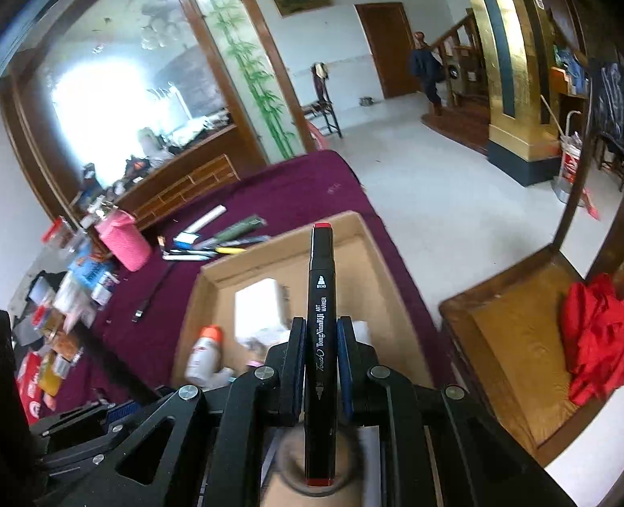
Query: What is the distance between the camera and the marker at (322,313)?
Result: around 0.118 m
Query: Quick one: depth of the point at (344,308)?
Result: around 0.220 m
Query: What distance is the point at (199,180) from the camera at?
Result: around 1.087 m
